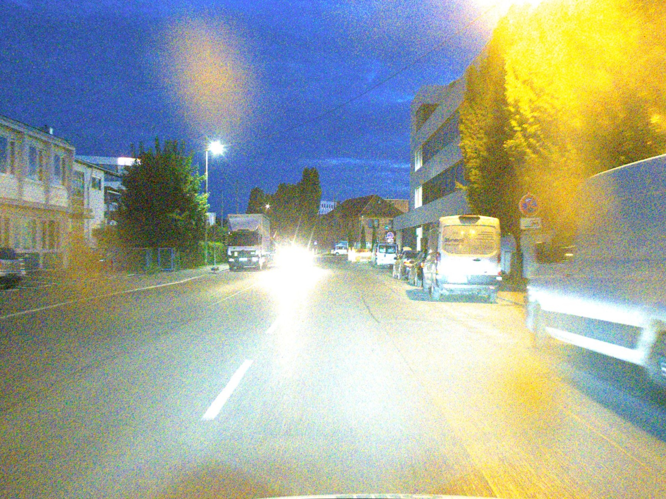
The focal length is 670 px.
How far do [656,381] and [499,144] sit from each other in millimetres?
21657

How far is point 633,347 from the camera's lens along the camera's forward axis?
24.5 feet

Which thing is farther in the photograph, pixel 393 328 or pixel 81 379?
pixel 393 328

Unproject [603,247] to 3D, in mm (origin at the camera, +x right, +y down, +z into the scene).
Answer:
(3408, -28, 8360)

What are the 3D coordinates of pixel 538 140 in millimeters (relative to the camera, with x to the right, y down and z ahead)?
(6721, -3385, 21737)

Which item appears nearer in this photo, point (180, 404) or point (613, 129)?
point (180, 404)

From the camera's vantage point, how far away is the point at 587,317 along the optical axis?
8.55m

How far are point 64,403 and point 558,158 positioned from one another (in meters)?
17.2

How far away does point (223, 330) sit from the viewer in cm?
1246

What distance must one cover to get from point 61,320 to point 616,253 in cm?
1166

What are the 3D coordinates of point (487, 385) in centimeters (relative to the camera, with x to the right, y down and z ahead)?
(174, 146, 754)

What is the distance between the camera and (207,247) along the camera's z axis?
55.5m

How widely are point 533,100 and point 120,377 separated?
1706cm

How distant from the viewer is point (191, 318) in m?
14.6

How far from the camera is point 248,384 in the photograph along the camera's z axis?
7527 millimetres

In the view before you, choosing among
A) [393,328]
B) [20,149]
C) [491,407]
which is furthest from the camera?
[20,149]

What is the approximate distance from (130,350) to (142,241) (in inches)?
1480

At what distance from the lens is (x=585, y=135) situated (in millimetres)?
14937

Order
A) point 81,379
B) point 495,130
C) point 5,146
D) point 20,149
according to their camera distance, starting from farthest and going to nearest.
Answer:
1. point 5,146
2. point 20,149
3. point 495,130
4. point 81,379

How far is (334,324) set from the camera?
13.3 metres

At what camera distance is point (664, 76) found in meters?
13.0

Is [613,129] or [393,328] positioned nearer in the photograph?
[393,328]

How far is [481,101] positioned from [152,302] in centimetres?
1610
